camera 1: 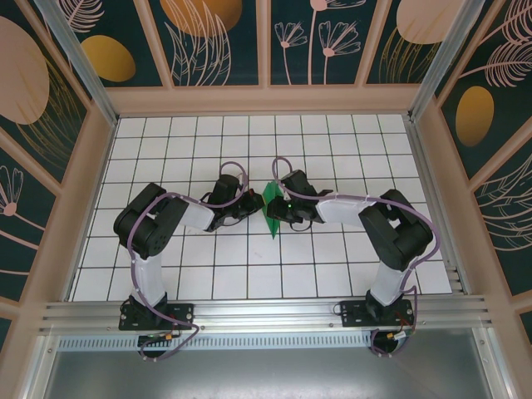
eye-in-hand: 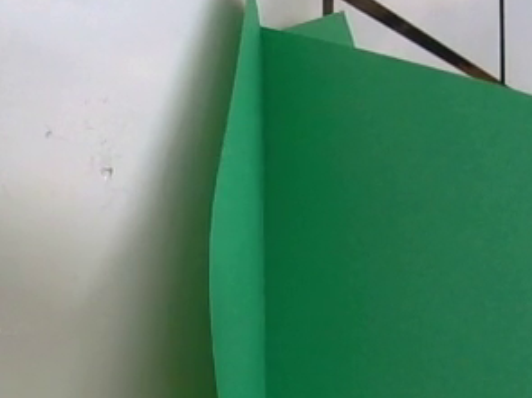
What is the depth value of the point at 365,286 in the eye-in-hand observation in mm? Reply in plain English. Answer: From the lens, the point at 365,286 in the eye-in-hand observation is about 101 millimeters away.
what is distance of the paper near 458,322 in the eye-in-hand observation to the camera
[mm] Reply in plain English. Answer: The picture puts the paper near 458,322 in the eye-in-hand observation at a depth of 96 millimeters.
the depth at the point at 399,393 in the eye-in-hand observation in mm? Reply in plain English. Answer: The distance between the lens and the point at 399,393 in the eye-in-hand observation is 98 millimeters.
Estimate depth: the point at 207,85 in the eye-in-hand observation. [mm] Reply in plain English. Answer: Looking through the camera, the point at 207,85 in the eye-in-hand observation is about 111 millimeters away.
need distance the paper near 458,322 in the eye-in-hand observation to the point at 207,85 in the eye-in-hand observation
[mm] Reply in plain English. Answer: A string stretched from the paper near 458,322 in the eye-in-hand observation to the point at 207,85 in the eye-in-hand observation would measure 51 millimeters.
